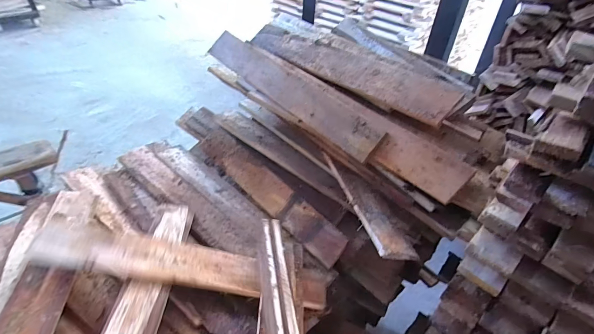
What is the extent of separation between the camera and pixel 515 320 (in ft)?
1.646

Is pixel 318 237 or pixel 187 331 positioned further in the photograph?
pixel 318 237

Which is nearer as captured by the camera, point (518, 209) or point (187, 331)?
point (518, 209)

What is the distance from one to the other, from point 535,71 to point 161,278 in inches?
54.21

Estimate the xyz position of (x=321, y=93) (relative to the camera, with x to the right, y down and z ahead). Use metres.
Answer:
(0.048, -0.143, 0.642)

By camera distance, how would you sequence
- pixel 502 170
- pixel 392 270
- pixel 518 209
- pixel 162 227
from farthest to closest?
pixel 392 270
pixel 162 227
pixel 502 170
pixel 518 209

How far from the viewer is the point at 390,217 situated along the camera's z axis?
22.38 inches

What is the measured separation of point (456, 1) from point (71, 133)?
2258 millimetres

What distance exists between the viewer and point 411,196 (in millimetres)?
588

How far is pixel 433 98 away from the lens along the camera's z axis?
54.3cm

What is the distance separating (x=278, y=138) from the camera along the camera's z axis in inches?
31.67

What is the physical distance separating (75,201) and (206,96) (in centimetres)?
193.3

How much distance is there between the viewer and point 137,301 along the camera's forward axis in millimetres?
510

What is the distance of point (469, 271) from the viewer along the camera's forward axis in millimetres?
492

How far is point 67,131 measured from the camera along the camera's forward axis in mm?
2095

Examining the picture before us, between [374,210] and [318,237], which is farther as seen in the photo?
[318,237]

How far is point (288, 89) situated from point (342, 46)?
0.551ft

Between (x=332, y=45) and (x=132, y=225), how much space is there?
55.8cm

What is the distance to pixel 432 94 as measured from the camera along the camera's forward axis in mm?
547

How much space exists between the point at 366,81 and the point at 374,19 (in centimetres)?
199.2

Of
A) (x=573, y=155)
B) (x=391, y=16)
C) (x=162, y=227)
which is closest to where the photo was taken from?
(x=573, y=155)

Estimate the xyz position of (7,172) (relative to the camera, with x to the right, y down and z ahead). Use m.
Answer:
(-1.000, 0.018, 1.135)

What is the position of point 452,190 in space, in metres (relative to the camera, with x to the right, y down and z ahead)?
(0.244, 0.038, 0.517)
